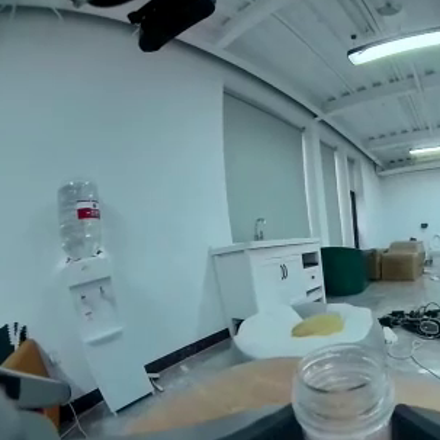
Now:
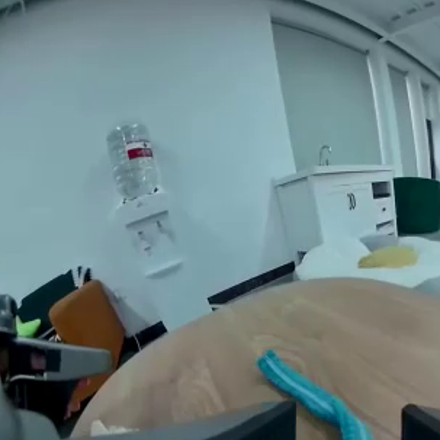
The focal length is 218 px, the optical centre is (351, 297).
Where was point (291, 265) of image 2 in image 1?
[225, 332]
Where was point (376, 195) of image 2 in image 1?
[306, 264]
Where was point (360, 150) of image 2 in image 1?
[291, 219]
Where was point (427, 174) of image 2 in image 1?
[351, 241]
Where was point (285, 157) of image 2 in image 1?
[222, 224]
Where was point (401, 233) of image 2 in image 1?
[329, 297]
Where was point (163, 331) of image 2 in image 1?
[98, 399]
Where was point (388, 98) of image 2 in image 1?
[318, 171]
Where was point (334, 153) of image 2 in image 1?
[268, 223]
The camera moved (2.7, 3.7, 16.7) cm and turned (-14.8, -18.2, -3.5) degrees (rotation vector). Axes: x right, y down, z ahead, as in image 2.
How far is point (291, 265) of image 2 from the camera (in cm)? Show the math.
Match in image 1: (225, 332)
Lens distortion: too large to triangulate
Estimated depth ≈ 186.9 cm
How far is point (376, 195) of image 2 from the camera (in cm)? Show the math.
Match in image 1: (306, 264)
Lens distortion: too large to triangulate
Estimated depth ≈ 178.8 cm
